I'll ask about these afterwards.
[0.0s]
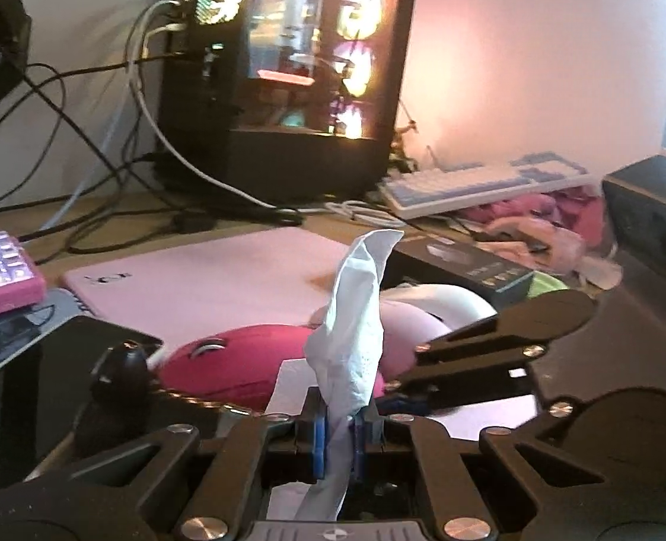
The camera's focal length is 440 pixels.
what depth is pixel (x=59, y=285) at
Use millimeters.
306 mm
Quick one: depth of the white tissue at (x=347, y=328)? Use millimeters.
130 mm
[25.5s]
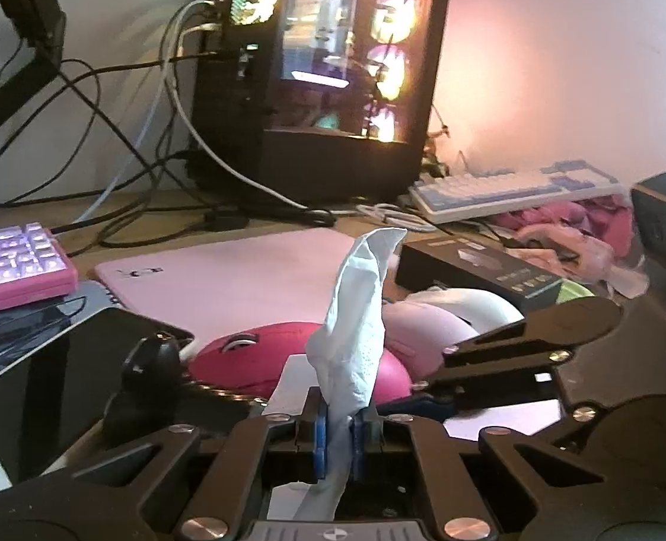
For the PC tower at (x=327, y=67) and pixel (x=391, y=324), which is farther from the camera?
The PC tower at (x=327, y=67)
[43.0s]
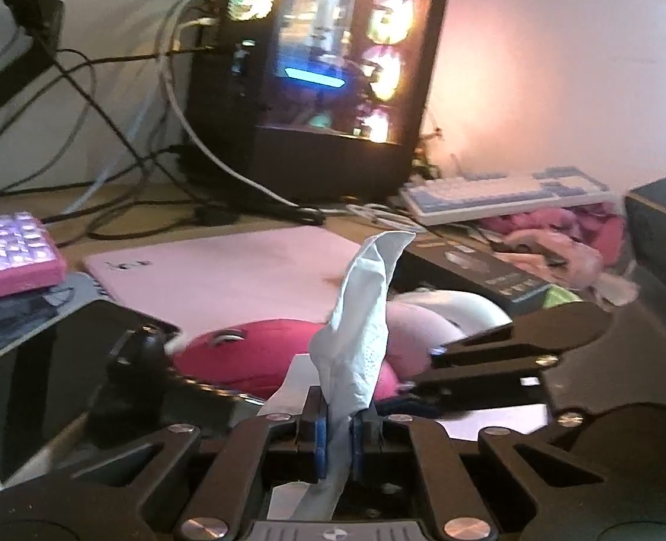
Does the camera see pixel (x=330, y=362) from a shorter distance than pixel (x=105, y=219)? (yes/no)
Yes
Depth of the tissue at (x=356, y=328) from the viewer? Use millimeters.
138 mm
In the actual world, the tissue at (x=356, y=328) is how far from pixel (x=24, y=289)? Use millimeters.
251 mm
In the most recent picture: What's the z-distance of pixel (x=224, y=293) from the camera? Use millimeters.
323 mm
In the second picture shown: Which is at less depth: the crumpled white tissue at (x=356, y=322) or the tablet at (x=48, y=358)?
The crumpled white tissue
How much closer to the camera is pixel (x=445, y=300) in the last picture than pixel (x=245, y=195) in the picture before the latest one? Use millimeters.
262 mm
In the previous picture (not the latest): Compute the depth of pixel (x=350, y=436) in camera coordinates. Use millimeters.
110 mm
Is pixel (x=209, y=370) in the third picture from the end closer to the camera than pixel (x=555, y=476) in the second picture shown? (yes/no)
No
